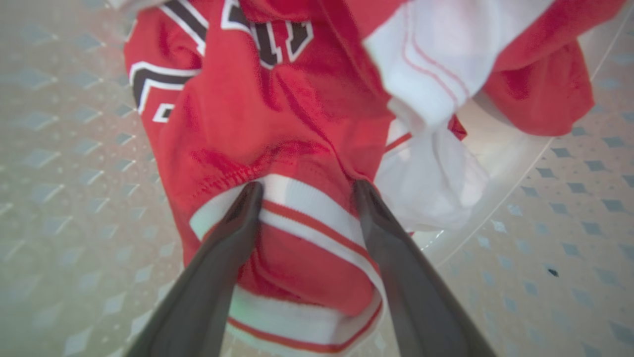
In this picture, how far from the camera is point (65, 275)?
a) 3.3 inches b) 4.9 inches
a
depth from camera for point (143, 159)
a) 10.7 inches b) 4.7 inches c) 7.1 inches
b
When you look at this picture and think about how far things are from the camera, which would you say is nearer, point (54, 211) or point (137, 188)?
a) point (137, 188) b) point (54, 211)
b
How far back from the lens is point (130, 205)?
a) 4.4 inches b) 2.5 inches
a
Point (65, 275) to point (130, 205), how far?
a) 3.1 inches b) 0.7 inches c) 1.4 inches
c
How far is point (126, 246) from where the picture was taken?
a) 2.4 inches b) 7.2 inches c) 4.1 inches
c
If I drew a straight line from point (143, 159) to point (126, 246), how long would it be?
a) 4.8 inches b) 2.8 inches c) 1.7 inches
c
